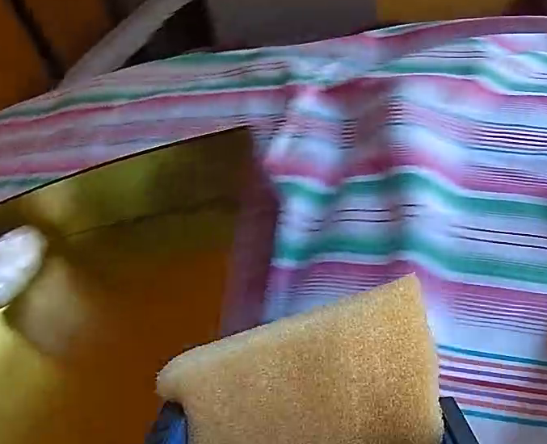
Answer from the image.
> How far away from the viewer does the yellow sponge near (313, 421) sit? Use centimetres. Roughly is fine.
The depth is 10 cm.
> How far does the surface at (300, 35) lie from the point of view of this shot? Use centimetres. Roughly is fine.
Looks like 95 cm.
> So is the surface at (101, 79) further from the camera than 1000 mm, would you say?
no
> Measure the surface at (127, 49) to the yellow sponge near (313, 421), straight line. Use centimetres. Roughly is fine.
Roughly 82 cm in a straight line.
